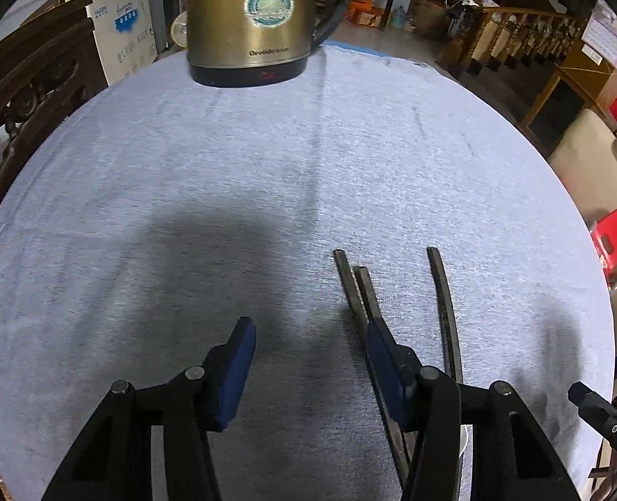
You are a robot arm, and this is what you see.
Input: what is distance of pixel <321, 324> to the camera
Give it in centimetres.
Output: 14.6cm
Input: How far from the camera would you say pixel <505, 349> is (centimetres)?
Output: 14.8cm
Input: Work out whether pixel <391, 198> or pixel <498, 83> is the more distant one.
Output: pixel <498, 83>
